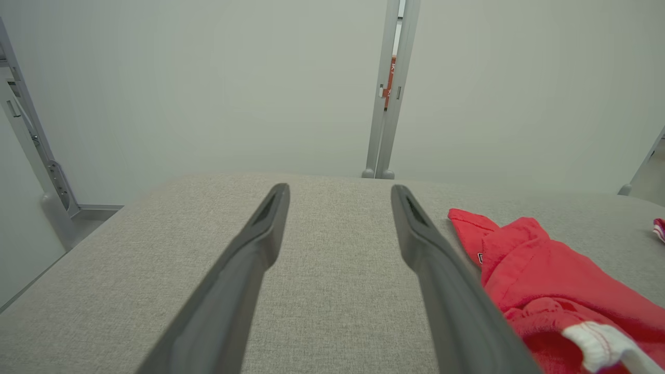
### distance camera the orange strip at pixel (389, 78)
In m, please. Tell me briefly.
The camera sees the orange strip at pixel (389, 78) at a depth of 0.706 m.

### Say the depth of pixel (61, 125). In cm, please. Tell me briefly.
The z-distance from the camera to pixel (61, 125) is 72.8 cm.

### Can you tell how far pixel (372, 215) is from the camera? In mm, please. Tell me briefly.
Seen from the camera, pixel (372, 215) lies at a depth of 369 mm.

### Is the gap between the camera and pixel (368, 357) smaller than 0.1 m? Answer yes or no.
No

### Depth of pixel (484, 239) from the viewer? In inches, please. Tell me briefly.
Relative to the camera, pixel (484, 239) sits at a depth of 10.5 in.

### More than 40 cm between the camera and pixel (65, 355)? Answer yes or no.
No

